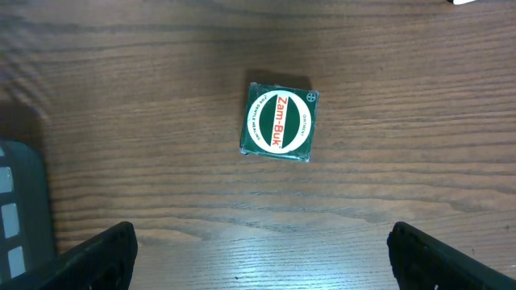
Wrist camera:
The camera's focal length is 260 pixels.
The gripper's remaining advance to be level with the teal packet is 0.14 metres.
